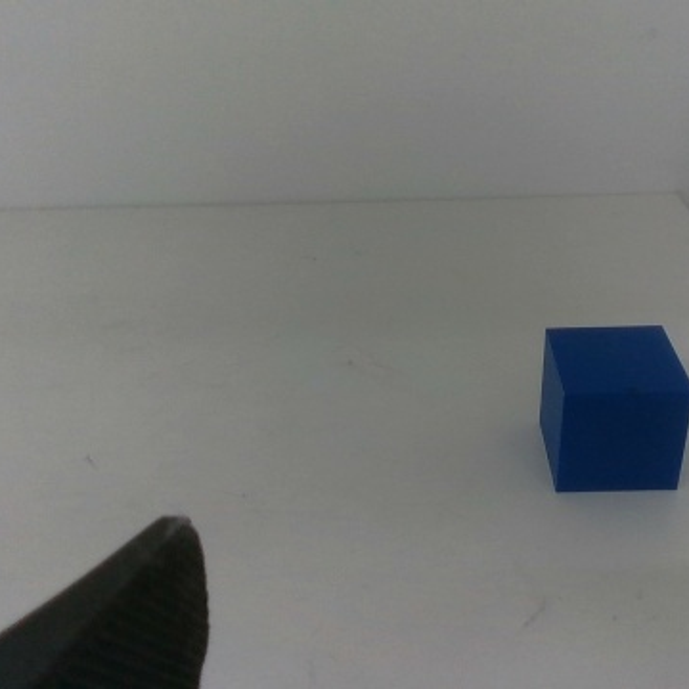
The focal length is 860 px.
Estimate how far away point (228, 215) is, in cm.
61.7
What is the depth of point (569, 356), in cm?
36.1
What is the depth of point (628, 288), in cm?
52.3
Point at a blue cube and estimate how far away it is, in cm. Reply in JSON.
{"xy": [617, 383], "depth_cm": 34.3}
